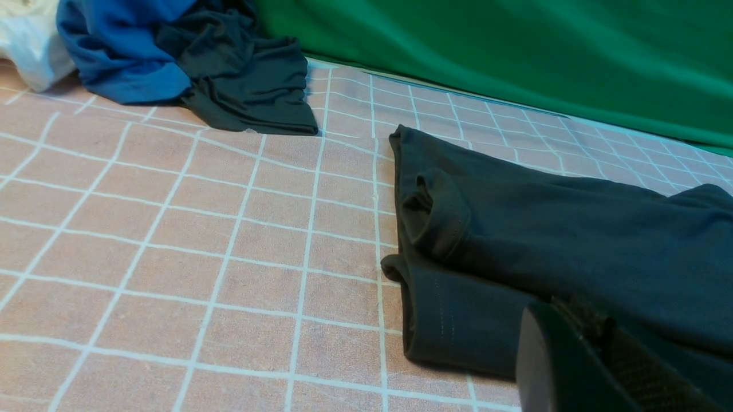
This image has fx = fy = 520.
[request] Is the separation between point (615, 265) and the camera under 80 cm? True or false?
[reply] True
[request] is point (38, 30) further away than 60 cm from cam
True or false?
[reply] False
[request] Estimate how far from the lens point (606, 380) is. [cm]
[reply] 8.8 cm
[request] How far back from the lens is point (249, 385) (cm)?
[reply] 24.9 cm
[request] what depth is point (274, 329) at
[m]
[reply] 0.281 m
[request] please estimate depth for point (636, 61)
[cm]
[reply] 64.0 cm
